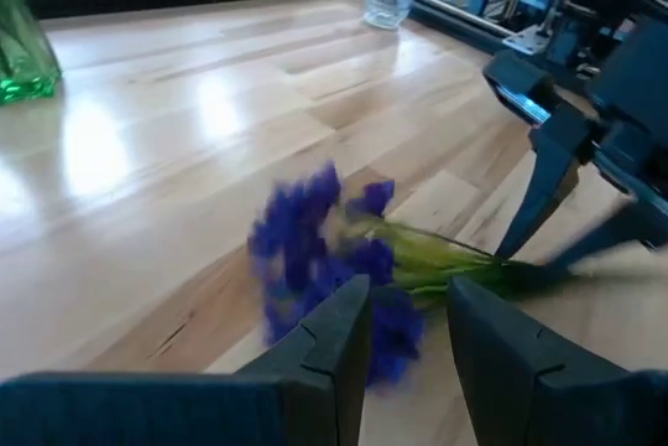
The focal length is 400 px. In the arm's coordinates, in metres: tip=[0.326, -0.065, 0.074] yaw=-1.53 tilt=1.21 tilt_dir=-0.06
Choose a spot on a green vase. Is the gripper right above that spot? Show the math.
Green vase: pixel (19, 66)
Going straight down, the gripper lands at: (350, 427)
Error right in the picture ≈ -0.238 m
Error up in the picture ≈ 0.197 m
Picture right, in the arm's axes = (cos(yaw), sin(yaw)) = (cos(-1.53), sin(-1.53)) = (0.041, -0.999)
Picture up, in the arm's axes = (-sin(yaw), cos(yaw)) = (0.999, 0.041)
Move = error right × picture right + error up × picture up = -0.238 × (0.041, -0.999) + 0.197 × (0.999, 0.041) = (0.187, 0.246) m
New position = tip + move = (0.326, -0.065) + (0.187, 0.246) = (0.513, 0.181) m
Length of the move = √(0.187² + 0.246²) = 0.309 m
Lined up (within 0.02 m)? 0.309 ≥ 0.02, so no
